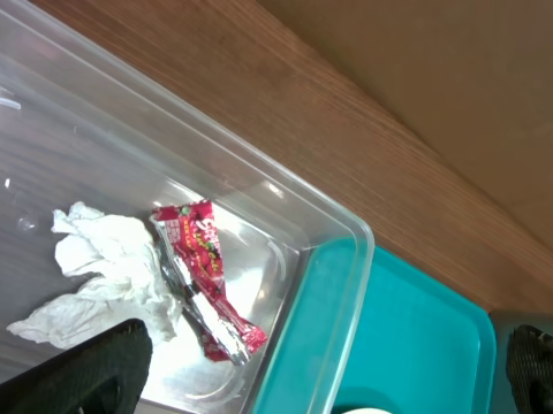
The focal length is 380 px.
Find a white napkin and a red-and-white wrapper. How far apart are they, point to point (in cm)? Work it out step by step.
White napkin: pixel (105, 247), depth ≈ 26.9 cm
Red-and-white wrapper: pixel (233, 337), depth ≈ 28.1 cm
Gap across the image ≈ 11.3 cm
Depth gap = 28.1 - 26.9 = 1.2 cm
Distance = √(gap across the image² + depth gap²) = √(11.3² + 1.2²) = 11.4 cm
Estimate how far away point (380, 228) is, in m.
0.448
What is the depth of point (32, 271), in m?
0.255
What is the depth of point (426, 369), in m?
0.435
